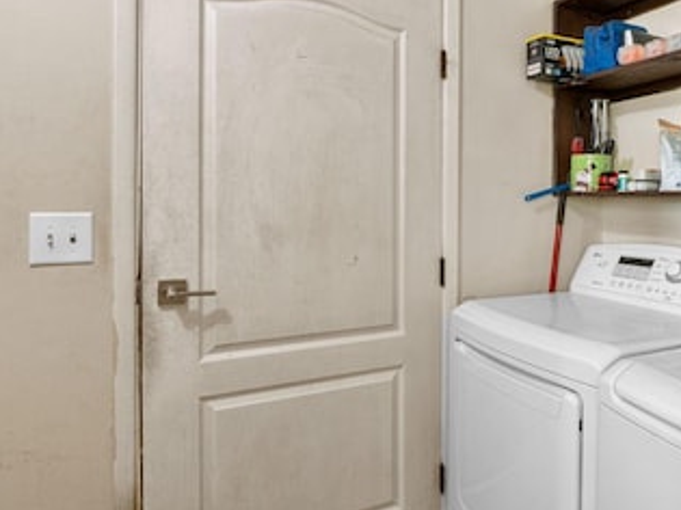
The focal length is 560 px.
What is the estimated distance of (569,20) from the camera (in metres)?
1.96

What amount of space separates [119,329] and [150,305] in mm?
88

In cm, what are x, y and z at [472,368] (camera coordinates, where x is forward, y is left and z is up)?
(159, -39, -32)

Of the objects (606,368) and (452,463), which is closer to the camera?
(606,368)

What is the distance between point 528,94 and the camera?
6.39 ft

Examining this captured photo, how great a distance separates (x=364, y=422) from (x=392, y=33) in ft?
4.11

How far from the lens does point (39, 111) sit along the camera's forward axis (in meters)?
1.52

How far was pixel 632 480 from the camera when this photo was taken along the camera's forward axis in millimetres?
981

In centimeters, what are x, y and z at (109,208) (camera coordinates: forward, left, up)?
(159, 56, 13)

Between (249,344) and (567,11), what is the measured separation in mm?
1636

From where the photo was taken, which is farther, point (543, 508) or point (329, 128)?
point (329, 128)

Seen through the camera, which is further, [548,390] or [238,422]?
[238,422]

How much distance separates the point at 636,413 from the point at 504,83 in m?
1.32

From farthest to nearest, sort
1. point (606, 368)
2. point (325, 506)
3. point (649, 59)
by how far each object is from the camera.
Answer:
point (325, 506)
point (649, 59)
point (606, 368)

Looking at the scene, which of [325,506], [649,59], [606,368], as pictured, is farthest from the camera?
[325,506]

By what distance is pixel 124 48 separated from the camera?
5.07 ft

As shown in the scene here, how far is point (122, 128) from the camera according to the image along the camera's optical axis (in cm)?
156

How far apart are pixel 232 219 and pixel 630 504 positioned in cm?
123

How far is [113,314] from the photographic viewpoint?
1613 millimetres

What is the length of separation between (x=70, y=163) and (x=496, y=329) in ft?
3.79

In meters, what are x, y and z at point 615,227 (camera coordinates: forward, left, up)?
(2.03, -1.09, 0.10)

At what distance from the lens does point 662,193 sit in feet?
5.04

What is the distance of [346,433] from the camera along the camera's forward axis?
1.84 metres
